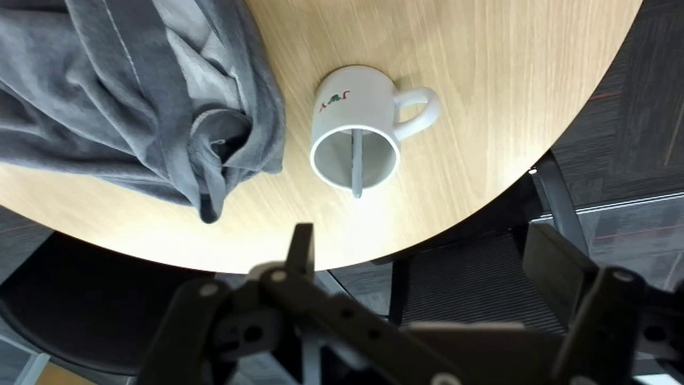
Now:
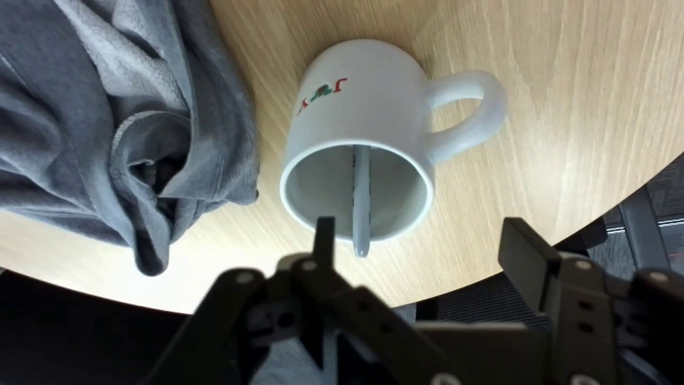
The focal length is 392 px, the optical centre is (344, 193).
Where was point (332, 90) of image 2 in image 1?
[341, 97]
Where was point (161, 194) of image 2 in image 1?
[225, 164]
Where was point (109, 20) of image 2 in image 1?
[199, 52]
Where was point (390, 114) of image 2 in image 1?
[375, 112]
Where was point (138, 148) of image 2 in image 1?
[215, 133]
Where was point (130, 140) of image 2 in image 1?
[206, 128]
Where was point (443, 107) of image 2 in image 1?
[405, 108]
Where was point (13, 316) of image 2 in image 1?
[49, 283]
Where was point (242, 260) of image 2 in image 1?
[260, 221]
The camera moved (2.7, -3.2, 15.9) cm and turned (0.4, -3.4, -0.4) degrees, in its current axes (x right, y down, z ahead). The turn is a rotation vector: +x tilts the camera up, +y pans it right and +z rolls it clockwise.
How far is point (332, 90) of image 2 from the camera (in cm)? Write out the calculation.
Same point in image 1: (341, 97)
Lens distortion: small
With the camera's turn undone = (341, 97) rotated by (-0.4, 3.4, 0.4) degrees = (365, 100)
Shift in x = 365 - 332 = 33 px
Pixels from centre = 365 - 344 = 21 px
Depth = (focal length * move right - pixels from centre * move ahead) / shift = (392 * 2.7 - 21 * 15.9) / 33 = (1058.4 - 333.9) / 33 = 724.5 / 33 = 22.0 cm
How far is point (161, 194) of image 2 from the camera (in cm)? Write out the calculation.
Same point in image 1: (225, 164)
Lens distortion: small
With the camera's turn undone = (225, 164) rotated by (-0.4, 3.4, 0.4) degrees = (250, 166)
Shift in x = 250 - 161 = 89 px
Pixels from centre = 250 - 344 = -94 px
Depth = (focal length * move right - pixels from centre * move ahead) / shift = (392 * 2.7 - (-94) * 15.9) / 89 = (1058.4 - (-1494.6)) / 89 = 2553 / 89 = 28.7 cm
